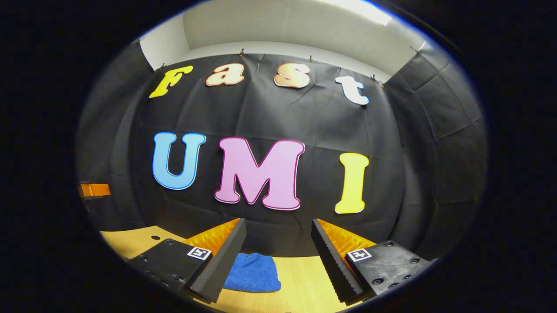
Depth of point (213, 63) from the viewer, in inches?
24.2
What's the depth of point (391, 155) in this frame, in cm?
57.8
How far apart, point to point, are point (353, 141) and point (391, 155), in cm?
28.3
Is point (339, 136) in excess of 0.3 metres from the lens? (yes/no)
Yes.
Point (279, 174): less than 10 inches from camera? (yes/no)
No.
